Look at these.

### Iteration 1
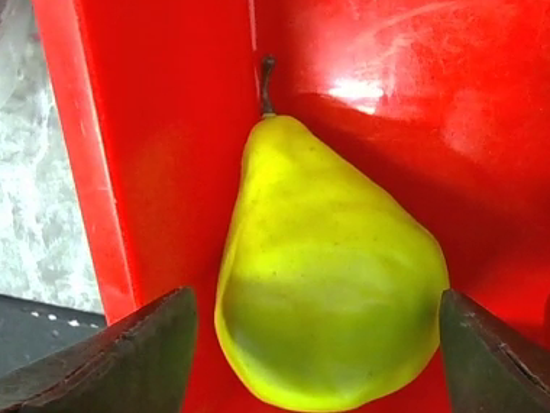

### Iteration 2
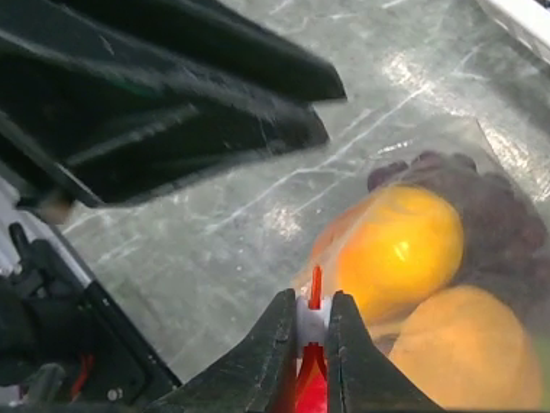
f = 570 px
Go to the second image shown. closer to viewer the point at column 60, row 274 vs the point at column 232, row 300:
The point at column 232, row 300
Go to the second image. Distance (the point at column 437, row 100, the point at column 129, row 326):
35.3 cm
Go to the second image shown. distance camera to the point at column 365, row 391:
7.9 cm
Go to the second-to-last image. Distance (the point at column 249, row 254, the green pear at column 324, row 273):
2.2 cm
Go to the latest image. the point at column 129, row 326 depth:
55.8 cm
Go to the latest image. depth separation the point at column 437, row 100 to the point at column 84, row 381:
12.4 cm
